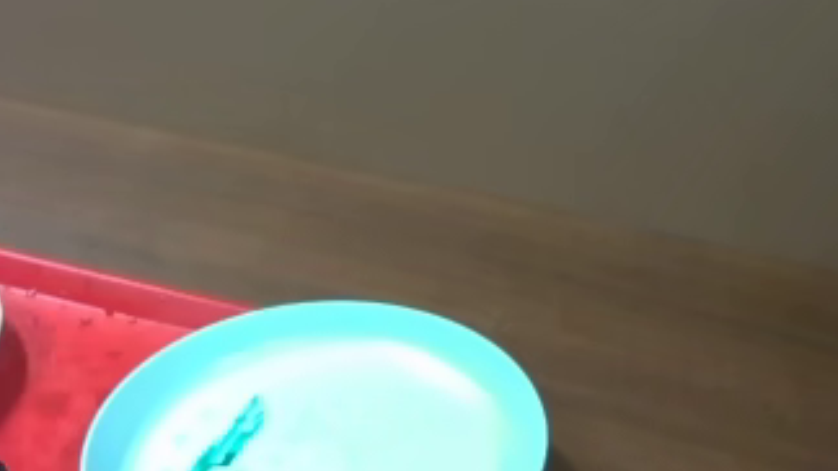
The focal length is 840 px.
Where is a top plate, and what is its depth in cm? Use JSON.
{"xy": [311, 469], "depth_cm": 34.1}
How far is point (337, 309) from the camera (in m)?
0.418
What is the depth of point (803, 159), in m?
0.569
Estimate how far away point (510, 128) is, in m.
0.614
